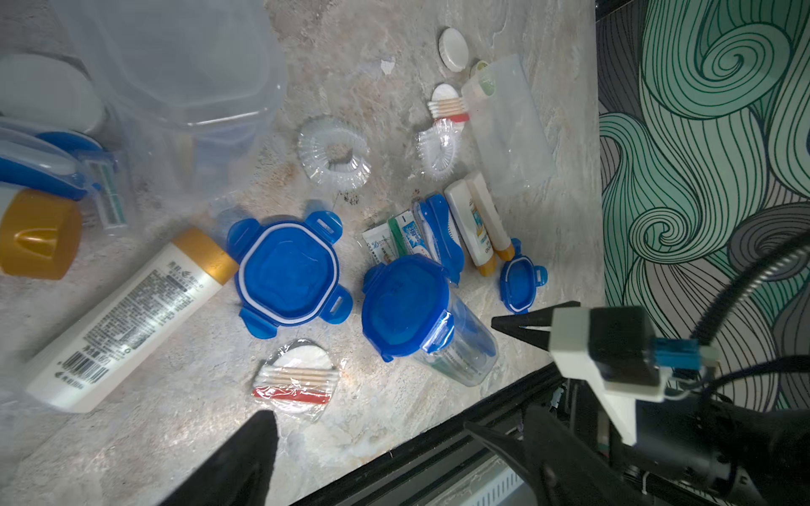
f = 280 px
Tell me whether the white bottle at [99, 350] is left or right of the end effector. With respect to the fingers, the white bottle at [99, 350] is located on the left.
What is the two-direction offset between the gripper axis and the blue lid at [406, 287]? In the end effector's frame, pointing the fingers straight at the blue lid at [406, 287] calls for a shift of 6 mm right and 38 mm down.
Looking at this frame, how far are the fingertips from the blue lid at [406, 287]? The gap from the gripper tips to the blue lid at [406, 287] is around 142 mm.
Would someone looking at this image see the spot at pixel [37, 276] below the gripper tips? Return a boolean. False.
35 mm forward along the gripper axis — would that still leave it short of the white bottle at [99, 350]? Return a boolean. True
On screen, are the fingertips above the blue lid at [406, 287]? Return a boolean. False.
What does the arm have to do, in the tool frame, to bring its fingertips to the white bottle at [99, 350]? In the end effector's frame, the offset from the fingertips to the white bottle at [99, 350] is 181 mm left, 36 mm down and 67 mm forward.
